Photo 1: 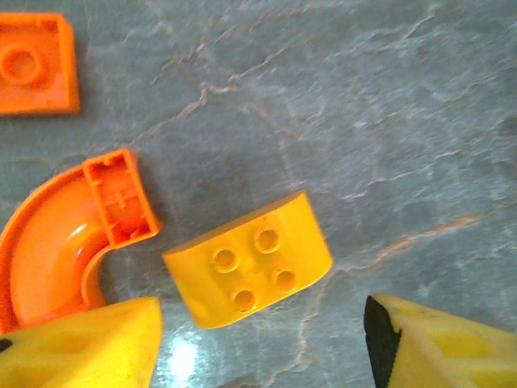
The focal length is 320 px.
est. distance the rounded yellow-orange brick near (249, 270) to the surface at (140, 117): 2.9 inches
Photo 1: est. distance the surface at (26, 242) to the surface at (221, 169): 3.0 inches
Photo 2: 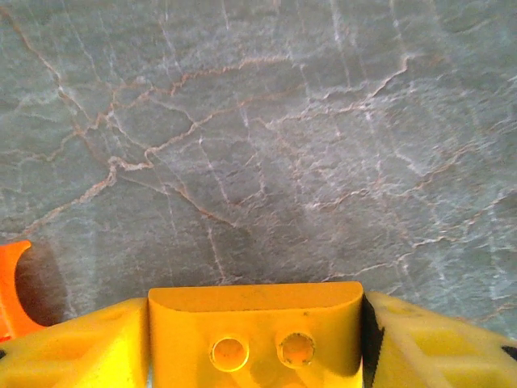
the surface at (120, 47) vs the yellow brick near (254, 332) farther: the surface at (120, 47)
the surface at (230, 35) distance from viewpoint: 4.2 inches
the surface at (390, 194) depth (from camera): 4.4 inches
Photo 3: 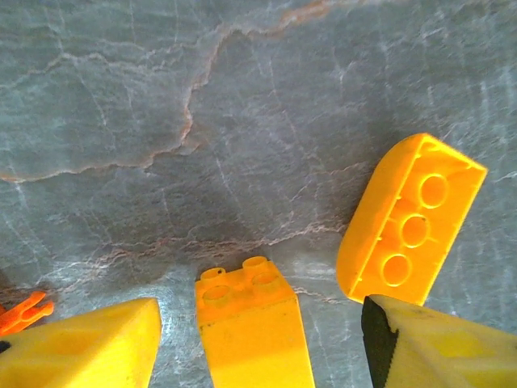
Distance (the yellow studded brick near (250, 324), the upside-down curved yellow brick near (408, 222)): 2.7 inches
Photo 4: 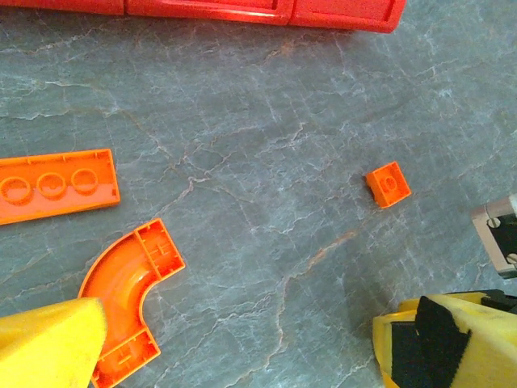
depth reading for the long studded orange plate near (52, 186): 6.6 inches
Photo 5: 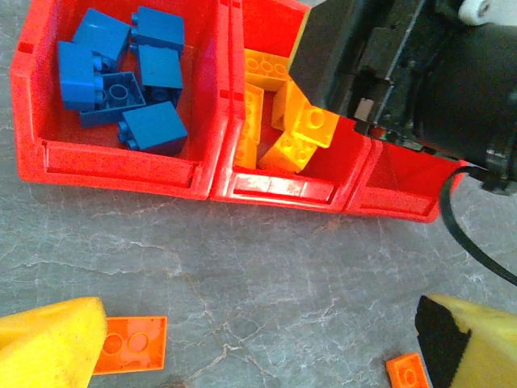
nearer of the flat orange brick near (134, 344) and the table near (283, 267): the flat orange brick
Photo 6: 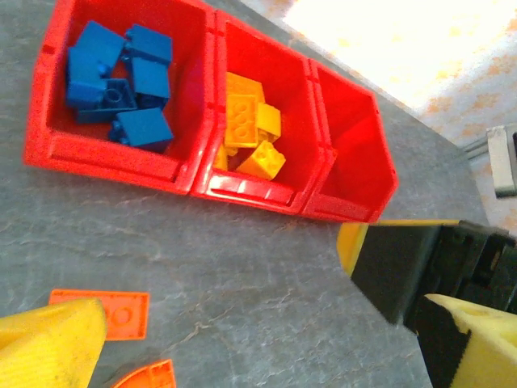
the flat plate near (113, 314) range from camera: 8.8 inches
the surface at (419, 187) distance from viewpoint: 22.6 inches
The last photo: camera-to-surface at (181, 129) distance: 11.4 inches
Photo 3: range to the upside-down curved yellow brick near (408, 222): 4.7 inches
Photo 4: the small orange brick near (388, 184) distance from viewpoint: 10.8 inches
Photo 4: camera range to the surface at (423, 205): 11.7 inches
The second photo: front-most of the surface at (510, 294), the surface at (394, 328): the surface at (394, 328)
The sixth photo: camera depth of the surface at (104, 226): 9.9 inches
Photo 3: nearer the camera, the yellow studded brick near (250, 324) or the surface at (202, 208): the yellow studded brick near (250, 324)
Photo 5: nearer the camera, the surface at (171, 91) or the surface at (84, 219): the surface at (84, 219)
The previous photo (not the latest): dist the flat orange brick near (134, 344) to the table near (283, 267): 5.1 inches
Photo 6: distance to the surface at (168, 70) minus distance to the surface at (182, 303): 2.7 inches
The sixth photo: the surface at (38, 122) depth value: 8.0 inches
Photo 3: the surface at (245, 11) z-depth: 4.4 inches
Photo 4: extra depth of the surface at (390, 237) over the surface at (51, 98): 3.2 inches
